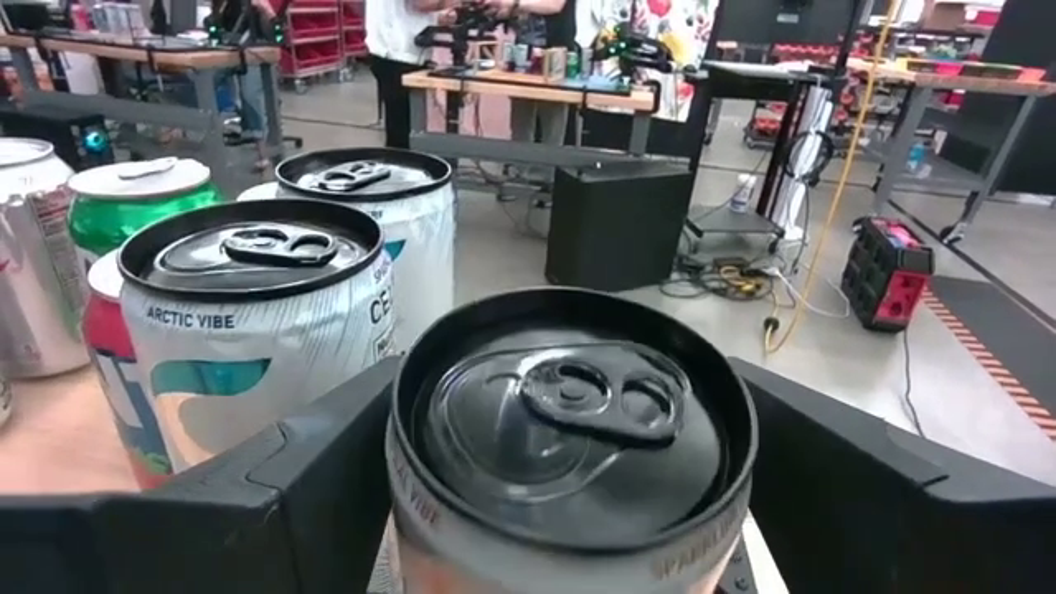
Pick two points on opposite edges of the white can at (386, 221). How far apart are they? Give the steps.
Real size: about 6.6 cm
Edges: (311, 151), (452, 283)
Size in the image = sqrt((452 - 311)^2 + (283 - 151)^2) = 193 px
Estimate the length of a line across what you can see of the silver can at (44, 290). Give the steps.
Real size: about 12.5 cm
Edges: (44, 142), (44, 375)
Size in the image = 375 - 142 = 233 px
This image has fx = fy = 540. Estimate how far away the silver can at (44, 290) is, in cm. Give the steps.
Depth = focal length * real size / size in the image = 540 * 12.5 / 233 = 29.0 cm
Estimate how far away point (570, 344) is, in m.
0.098
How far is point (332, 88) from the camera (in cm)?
563.6
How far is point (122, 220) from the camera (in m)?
0.231
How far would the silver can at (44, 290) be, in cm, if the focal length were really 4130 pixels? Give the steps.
Depth = focal length * real size / size in the image = 4130 * 12.5 / 233 = 221.6 cm
